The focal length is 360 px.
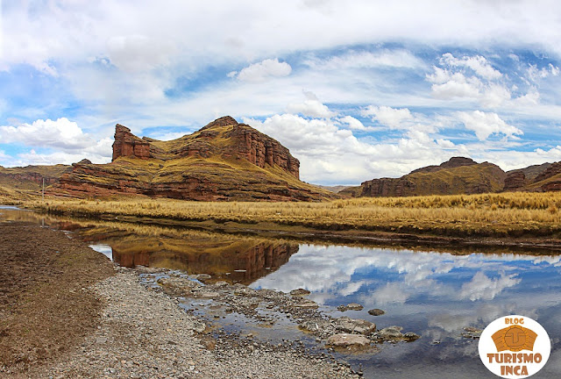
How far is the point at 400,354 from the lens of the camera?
33.0 feet

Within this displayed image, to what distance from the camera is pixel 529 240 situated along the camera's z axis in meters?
29.4

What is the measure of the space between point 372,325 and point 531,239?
24.6 meters

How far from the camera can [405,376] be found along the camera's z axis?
8.80 metres

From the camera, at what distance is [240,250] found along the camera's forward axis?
28.1m

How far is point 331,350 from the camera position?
1024cm

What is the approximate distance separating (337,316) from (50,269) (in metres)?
14.6

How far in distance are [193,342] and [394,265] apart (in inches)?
622

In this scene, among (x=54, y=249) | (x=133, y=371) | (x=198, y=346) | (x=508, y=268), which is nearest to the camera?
(x=133, y=371)

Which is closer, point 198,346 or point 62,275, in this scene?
point 198,346

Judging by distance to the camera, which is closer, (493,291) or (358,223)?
(493,291)

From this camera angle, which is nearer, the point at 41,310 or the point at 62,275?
the point at 41,310

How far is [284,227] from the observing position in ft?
133

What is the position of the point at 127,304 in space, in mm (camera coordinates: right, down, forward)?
(-5674, 4276, 13539)

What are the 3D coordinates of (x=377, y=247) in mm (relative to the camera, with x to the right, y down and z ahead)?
(7978, 4801, 30062)

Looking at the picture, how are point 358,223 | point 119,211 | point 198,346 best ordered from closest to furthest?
1. point 198,346
2. point 358,223
3. point 119,211

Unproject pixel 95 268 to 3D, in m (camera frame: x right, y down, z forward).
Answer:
(-10.06, 4.26, 19.81)

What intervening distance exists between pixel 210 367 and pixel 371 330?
17.8ft

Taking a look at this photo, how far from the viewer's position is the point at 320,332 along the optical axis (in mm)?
11492

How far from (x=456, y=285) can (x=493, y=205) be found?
26.1 meters

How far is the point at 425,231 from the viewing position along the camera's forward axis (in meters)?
33.3

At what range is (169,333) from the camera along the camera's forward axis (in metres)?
10.9

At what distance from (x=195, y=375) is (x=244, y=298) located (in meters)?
6.78
